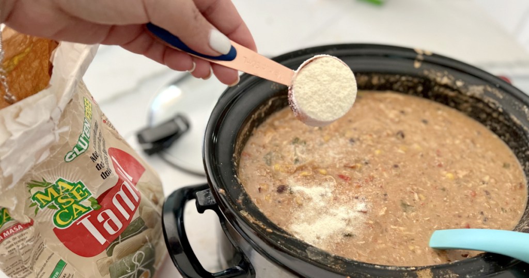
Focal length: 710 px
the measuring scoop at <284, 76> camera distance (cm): 48.7
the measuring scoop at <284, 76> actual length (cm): 15.2
